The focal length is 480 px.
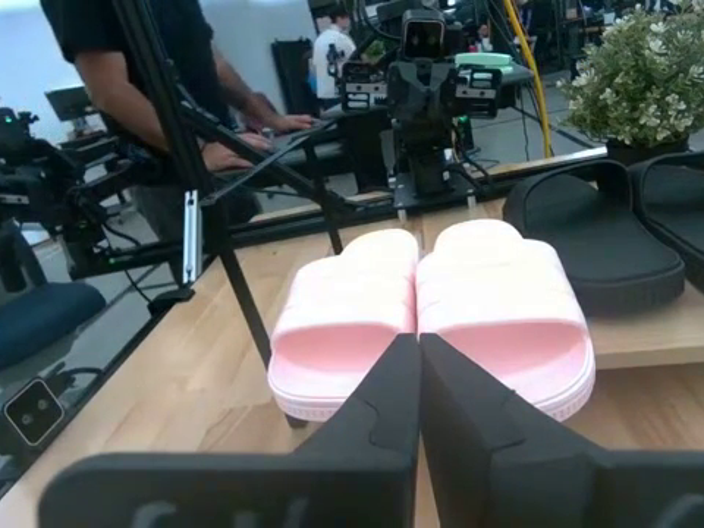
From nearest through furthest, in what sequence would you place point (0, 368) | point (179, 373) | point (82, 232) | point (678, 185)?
point (678, 185)
point (179, 373)
point (82, 232)
point (0, 368)

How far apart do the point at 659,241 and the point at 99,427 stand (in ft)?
1.589

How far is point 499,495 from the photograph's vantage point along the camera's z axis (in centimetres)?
5.7

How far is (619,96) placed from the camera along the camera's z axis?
1.611 feet

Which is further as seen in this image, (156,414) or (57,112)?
(57,112)

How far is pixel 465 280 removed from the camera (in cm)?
28.2

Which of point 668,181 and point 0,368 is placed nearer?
point 668,181

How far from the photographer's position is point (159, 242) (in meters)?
0.875

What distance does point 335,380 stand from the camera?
268 millimetres

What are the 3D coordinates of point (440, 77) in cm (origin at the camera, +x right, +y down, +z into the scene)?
(10.4, -21.8, 54.8)

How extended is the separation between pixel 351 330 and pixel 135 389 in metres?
0.284

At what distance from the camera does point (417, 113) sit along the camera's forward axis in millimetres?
541

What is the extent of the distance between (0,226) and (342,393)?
625mm

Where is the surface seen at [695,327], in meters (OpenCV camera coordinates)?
(0.215, 0.040, 0.281)

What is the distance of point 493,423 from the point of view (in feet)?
0.210

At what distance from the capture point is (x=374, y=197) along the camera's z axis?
83.6cm

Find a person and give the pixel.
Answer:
(126, 60)

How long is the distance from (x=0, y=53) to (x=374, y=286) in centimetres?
562.5
